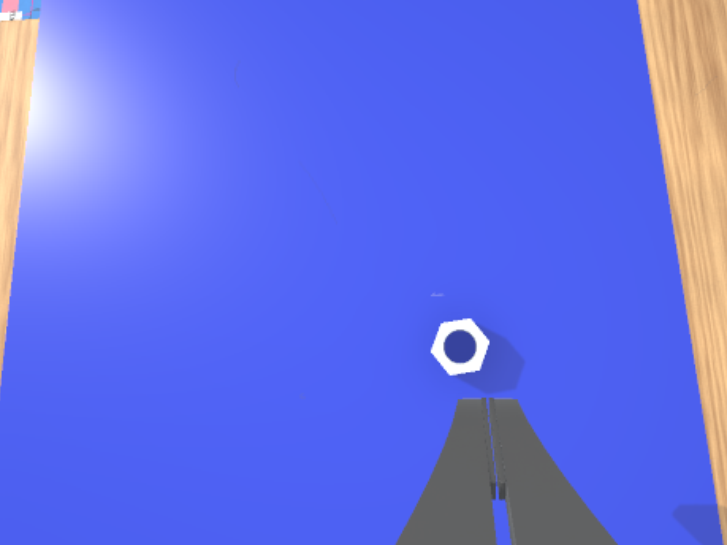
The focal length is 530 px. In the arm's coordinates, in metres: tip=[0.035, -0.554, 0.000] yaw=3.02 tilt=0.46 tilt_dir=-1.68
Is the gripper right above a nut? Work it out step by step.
Nut: at (460, 328)
Going straight down, the gripper lands at: (479, 390)
Offset right in the picture ~ -0.007 m
Offset up in the picture ~ 0.022 m
Picture right, in the arm's axes = (cos(yaw), sin(yaw)) = (cos(3.02), sin(3.02)) = (-0.993, 0.121)
Picture up, in the arm's axes = (-sin(yaw), cos(yaw)) = (-0.121, -0.993)
Move = offset right * picture right + offset up * picture up = -0.007 * (-0.993, 0.121) + 0.022 * (-0.121, -0.993) = (0.004, -0.023) m
Target = tip + move = (0.035, -0.554) + (0.004, -0.023) = (0.039, -0.577) m
Length of the move = sqrt(0.004**2 + (-0.023)**2) = 0.023 m
Lined up (within 0.02 m)? 0.023 >= 0.02, so no
